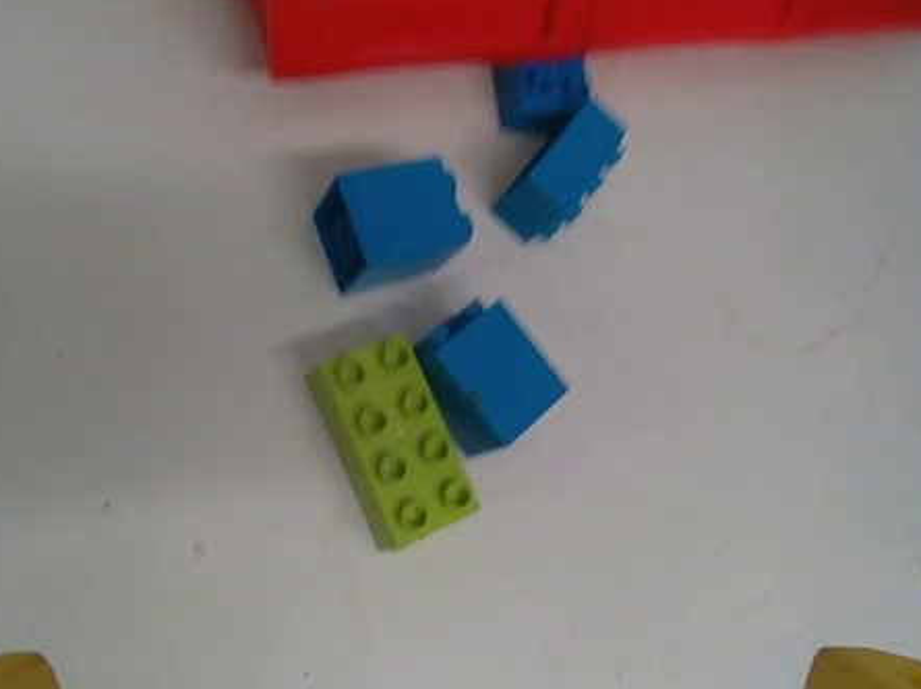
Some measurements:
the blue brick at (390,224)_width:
47 millimetres
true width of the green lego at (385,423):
34 millimetres
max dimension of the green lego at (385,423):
61 millimetres
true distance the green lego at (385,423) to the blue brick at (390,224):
63 millimetres
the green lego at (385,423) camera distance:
254 millimetres
